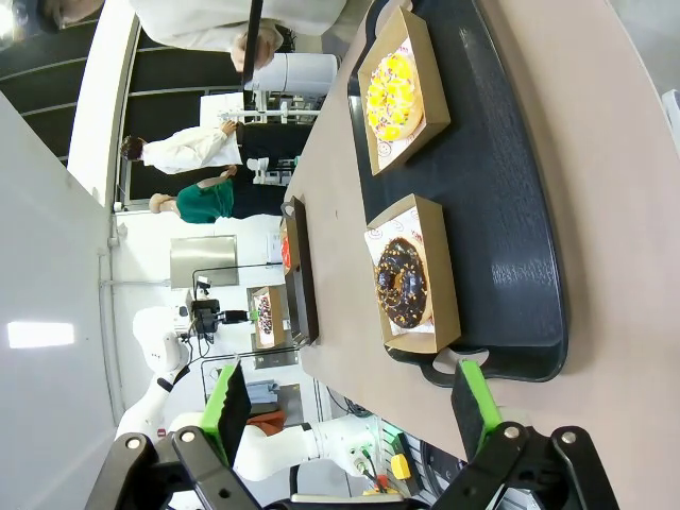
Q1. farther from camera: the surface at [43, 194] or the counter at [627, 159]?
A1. It's the surface at [43, 194].

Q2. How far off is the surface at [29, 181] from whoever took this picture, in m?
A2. Maybe 2.080 m.

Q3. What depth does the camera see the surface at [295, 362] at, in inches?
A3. Somewhere near 167.2 in.

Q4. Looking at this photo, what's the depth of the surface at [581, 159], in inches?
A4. It's 7.9 in away.

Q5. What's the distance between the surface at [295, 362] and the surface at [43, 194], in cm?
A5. 311.1 cm or so.

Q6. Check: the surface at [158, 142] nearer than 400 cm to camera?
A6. Yes

